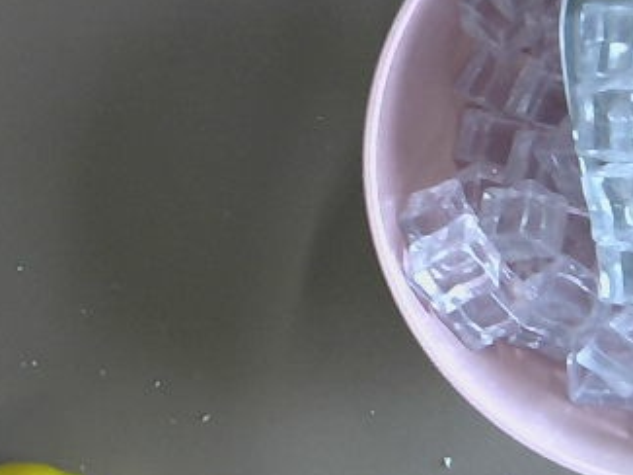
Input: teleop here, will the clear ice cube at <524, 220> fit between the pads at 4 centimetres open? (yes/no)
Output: Yes
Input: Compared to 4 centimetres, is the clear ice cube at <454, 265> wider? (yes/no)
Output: No
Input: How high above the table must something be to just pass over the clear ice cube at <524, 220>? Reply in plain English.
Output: It reaches 6.1 centimetres.
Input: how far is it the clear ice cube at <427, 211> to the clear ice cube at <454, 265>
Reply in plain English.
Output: I'd say 2.5 centimetres.
